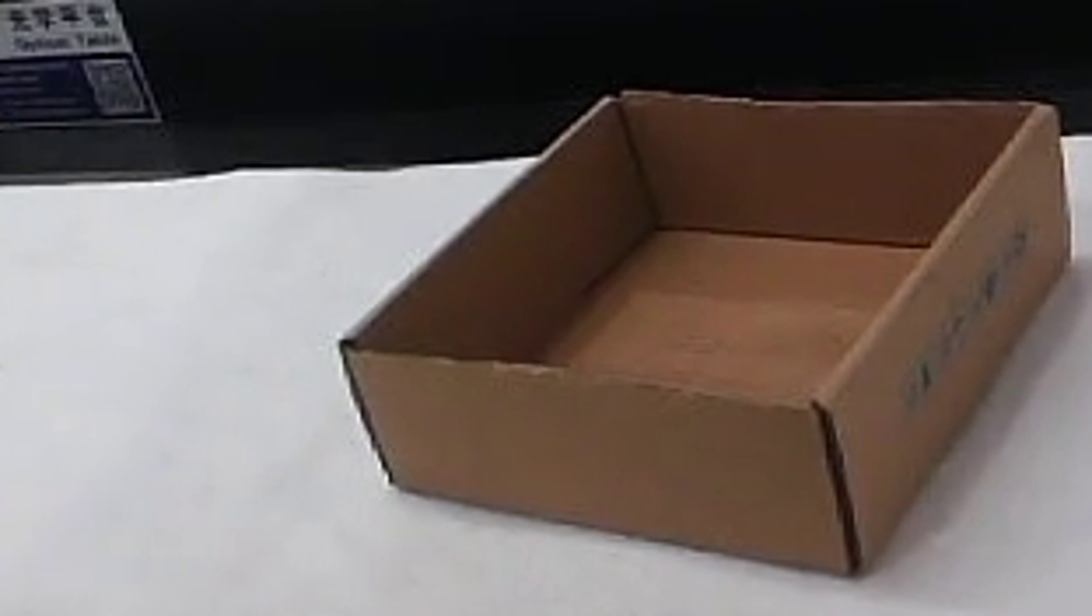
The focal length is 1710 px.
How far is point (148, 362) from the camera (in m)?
0.584
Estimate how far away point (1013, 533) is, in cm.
39.5
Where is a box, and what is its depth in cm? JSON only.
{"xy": [726, 327], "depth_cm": 50.7}
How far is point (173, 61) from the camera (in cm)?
82.8
